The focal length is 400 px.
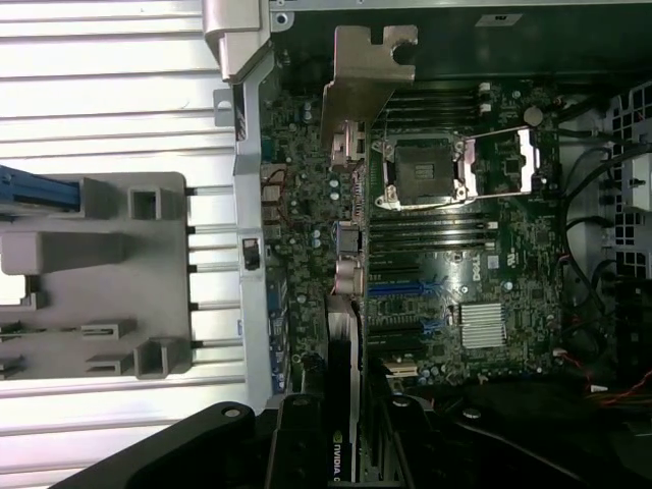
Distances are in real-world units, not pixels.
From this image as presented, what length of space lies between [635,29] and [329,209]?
0.28 m

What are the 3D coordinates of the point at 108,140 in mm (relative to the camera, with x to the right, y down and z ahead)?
(-223, -112, 409)

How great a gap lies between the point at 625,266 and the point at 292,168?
1.166ft

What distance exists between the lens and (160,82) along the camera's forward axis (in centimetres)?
40.8

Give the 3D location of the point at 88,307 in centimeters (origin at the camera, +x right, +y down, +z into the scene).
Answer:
(-24.3, 5.9, 40.7)

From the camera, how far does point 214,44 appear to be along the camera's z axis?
25.8cm

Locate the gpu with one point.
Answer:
(345, 337)

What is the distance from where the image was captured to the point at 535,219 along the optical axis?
409 mm

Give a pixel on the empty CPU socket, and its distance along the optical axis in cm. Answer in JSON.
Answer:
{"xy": [423, 168], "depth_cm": 40.0}

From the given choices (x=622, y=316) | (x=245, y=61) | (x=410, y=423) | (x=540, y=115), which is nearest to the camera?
(x=410, y=423)

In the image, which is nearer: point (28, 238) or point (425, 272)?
point (28, 238)

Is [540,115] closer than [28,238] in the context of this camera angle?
No

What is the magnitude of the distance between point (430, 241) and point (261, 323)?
0.715ft

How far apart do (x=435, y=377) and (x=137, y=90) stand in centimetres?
42.4

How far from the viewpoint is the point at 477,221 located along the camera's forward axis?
40.5 centimetres

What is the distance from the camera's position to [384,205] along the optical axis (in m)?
0.40

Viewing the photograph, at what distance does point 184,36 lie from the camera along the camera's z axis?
0.41m

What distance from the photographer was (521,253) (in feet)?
1.34

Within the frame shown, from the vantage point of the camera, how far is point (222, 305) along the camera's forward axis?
42.0 centimetres
